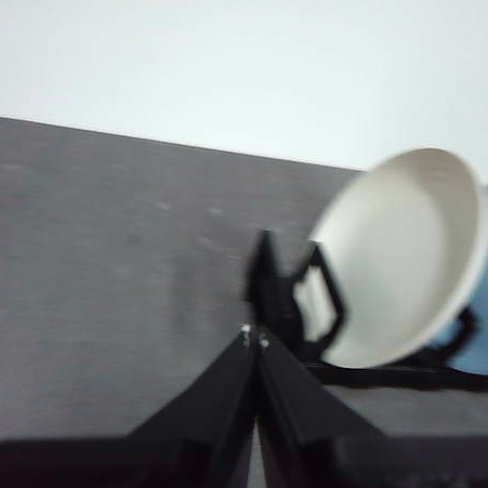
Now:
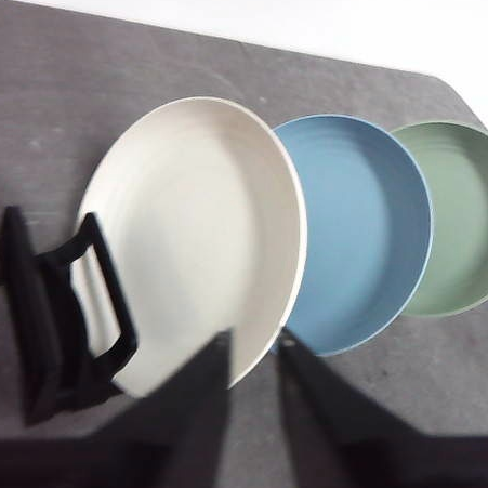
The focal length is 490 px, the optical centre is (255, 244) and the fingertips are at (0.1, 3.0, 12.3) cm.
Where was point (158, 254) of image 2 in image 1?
[368, 274]
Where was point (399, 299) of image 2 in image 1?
out of view
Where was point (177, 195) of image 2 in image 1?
[387, 228]
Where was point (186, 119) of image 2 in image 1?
[402, 170]
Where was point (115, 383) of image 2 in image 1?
[323, 360]
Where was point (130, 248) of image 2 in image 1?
[348, 267]
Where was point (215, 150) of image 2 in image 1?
[421, 194]
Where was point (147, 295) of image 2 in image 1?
[356, 304]
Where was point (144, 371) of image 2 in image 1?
[348, 358]
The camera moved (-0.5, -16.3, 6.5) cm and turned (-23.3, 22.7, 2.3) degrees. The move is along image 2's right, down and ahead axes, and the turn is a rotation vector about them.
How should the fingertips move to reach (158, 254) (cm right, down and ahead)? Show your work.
Same point in image 1: (368, 274)
Lens distortion: small
Without the rotation = (368, 274) rotated by (23.3, -22.7, -2.3) degrees = (166, 65)
Disparity in y = 65 - 254 = -189 px
Pixels from centre = 65 - 244 = -179 px
Depth = (focal length * move down - pixels from centre * move ahead) / disparity = (490 * (-16.3) - (-179) * 6.5) / (-189) = (-7987 - (-1163.5)) / (-189) = -6823.5 / (-189) = 36.1 cm
Right of the camera = (x - centre x) * depth / focal length = (158 - 255) * 36.1 / 490 = -7.1 cm
Down from the camera = (y - centre y) * depth / focal length = (254 - 244) * 36.1 / 490 = 0.7 cm
Offset = (right, down, depth) - fingertips = (-7.1, 0.7, 36.1) - (0.1, 3.0, 12.3) = (-7.2, -2.3, 23.8) cm
Would the fingertips close on that exact spot? no
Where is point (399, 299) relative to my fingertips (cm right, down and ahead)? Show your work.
Same point in image 1: out of view, so can't triangulate
Depth: about 35.0 cm
Right of the camera = (x - centre x) * depth / focal length = (399 - 255) * 35.0 / 490 = 10.3 cm
Down from the camera = (y - centre y) * depth / focal length = (299 - 244) * 35.0 / 490 = 3.9 cm
Offset = (right, down, depth) - fingertips = (10.3, 3.9, 35.0) - (0.1, 3.0, 12.3) = (10.2, 0.9, 22.7) cm
Would the fingertips close on that exact spot? no
